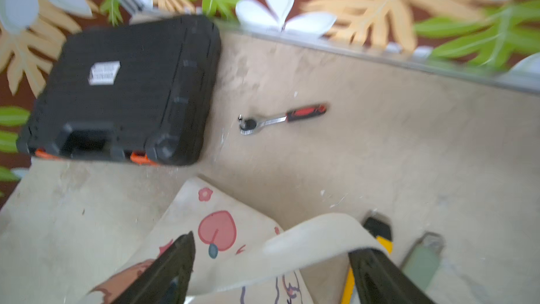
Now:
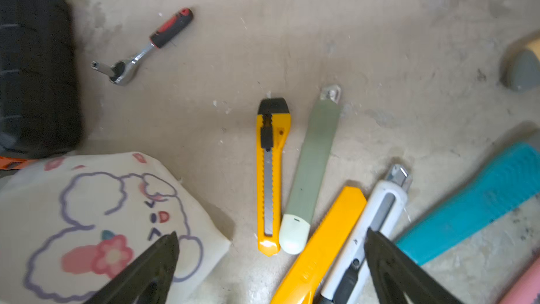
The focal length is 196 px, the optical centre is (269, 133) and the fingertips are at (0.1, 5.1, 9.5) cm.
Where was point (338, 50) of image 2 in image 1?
[448, 207]
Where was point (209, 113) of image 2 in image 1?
[315, 198]
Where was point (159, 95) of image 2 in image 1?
[274, 159]
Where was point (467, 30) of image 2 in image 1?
out of view
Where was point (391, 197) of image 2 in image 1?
out of view
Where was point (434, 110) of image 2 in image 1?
out of view
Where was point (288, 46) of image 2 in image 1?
[402, 179]
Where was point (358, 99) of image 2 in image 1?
[457, 260]
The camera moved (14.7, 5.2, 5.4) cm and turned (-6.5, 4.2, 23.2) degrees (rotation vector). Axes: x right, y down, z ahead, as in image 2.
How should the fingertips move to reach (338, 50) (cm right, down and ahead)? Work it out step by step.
In image 1: (448, 207)
Lens distortion: small
Corrected for the turn = (448, 207) rotated by (6.5, -4.2, -23.2) degrees = (430, 113)
Parallax in x = 430 - 338 = 92 px
Pixels from centre = 430 - 269 = 161 px
Depth = (focal length × move right - pixels from centre × move ahead) / parallax = (196 × 14.7 - 161 × 5.4) / 92 = (2881.2 - 869.4) / 92 = 2011.8 / 92 = 21.9 cm
Right of the camera ≈ 7.6 cm
Down from the camera ≈ -8.6 cm
Offset = (right, down, depth) - fingertips = (7.6, -8.6, 21.9) - (0.1, 5.1, 9.5) = (7.5, -13.7, 12.4) cm
Between the fingers? no
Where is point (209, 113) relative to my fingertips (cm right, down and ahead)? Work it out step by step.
In image 1: (315, 198)
Lens distortion: small
Corrected for the turn = (315, 198) rotated by (6.5, -4.2, -23.2) degrees = (316, 154)
Parallax in x = 316 - 209 = 107 px
Pixels from centre = 316 - 269 = 47 px
Depth = (focal length × move right - pixels from centre × move ahead) / parallax = (196 × 14.7 - 47 × 5.4) / 107 = (2881.2 - 253.8) / 107 = 2627.4 / 107 = 24.6 cm
Right of the camera = (x - centre x) × depth / focal length = (209 - 269) × 24.6 / 196 = -7.5 cm
Down from the camera = (y - centre y) × depth / focal length = (113 - 133) × 24.6 / 196 = -2.5 cm
Offset = (right, down, depth) - fingertips = (-7.5, -2.5, 24.6) - (0.1, 5.1, 9.5) = (-7.6, -7.6, 15.1) cm
Between the fingers? no
